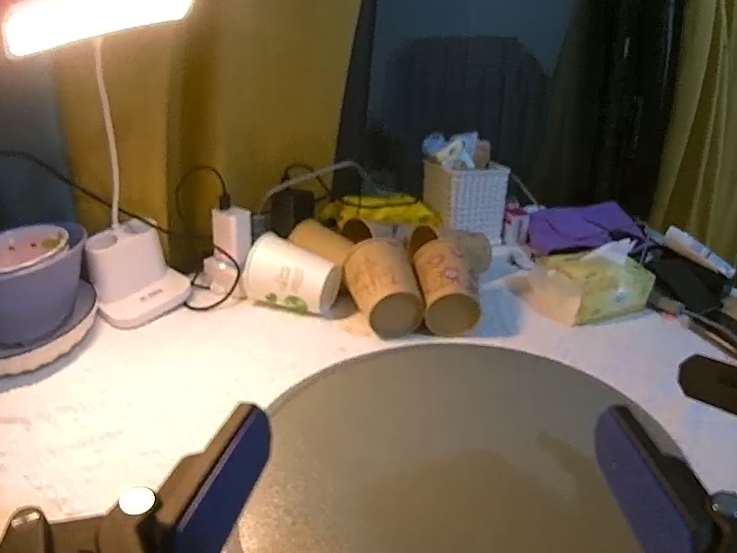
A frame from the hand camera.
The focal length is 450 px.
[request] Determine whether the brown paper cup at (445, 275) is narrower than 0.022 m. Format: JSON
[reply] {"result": false}
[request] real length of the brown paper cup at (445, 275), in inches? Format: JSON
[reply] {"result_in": 3.9}
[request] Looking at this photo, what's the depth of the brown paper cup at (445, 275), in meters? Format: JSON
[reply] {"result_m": 0.419}
